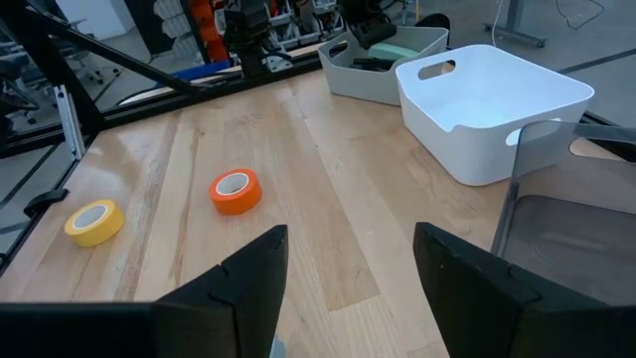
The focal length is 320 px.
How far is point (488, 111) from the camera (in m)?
0.45
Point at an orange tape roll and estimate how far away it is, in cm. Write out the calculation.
Pixel: (235, 192)
Edges: (214, 203), (257, 181)
Apparent size = √((257 − 214)² + (203 − 181)²) = 48 px
Physical size ≈ 5.8 cm
Depth = focal length × physical size ÷ apparent size = 320 × 5.8 ÷ 48 = 38.7 cm
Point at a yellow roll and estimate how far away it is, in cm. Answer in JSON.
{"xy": [93, 224], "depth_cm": 38.8}
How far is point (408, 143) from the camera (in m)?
0.44
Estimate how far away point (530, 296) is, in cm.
5.9
